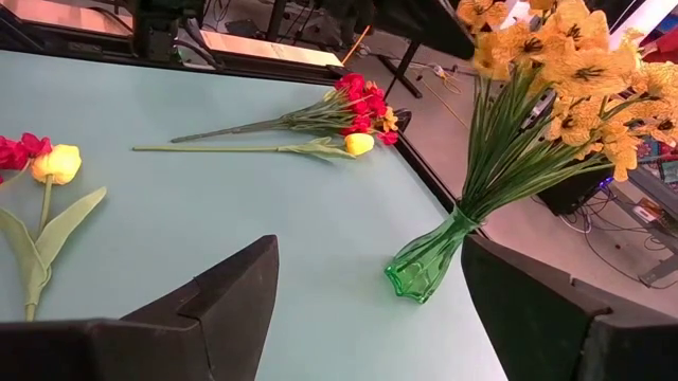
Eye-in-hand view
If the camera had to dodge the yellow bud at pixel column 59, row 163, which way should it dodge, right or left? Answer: right
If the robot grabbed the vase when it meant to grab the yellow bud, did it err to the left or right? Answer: right
